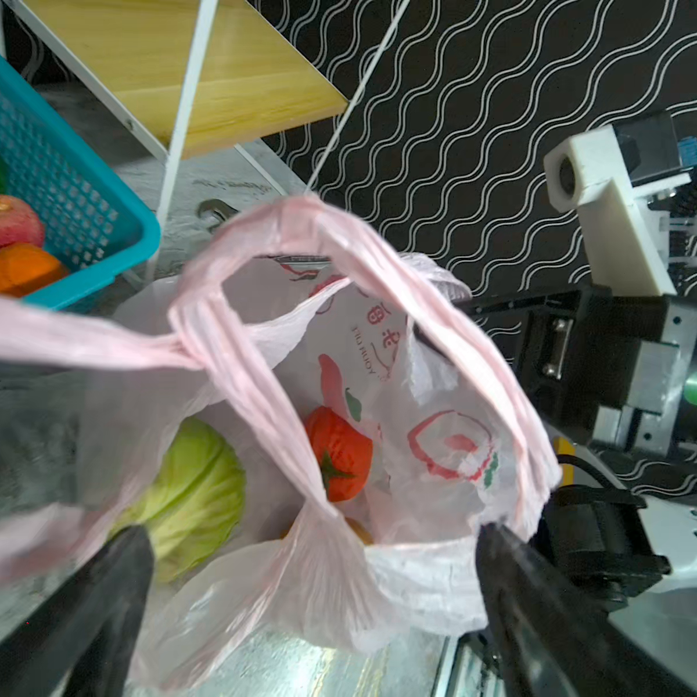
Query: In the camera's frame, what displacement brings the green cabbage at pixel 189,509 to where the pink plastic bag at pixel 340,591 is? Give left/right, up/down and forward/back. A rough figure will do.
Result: Right: 95 millimetres, down: 2 millimetres and back: 76 millimetres
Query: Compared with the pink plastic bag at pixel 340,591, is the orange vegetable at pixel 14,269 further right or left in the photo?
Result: Left
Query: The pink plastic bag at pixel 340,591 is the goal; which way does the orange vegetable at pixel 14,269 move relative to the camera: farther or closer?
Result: Closer
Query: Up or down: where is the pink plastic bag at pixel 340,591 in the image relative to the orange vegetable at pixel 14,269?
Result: Down
